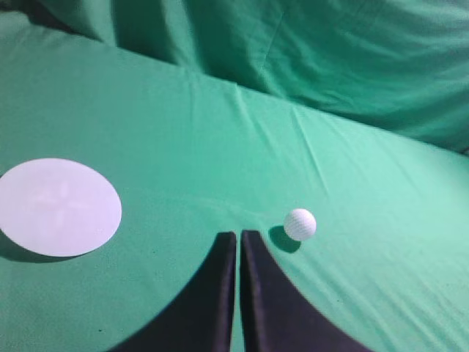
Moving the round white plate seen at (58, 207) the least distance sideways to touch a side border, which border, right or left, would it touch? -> Left.
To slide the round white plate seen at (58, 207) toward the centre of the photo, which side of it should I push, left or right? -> Left.
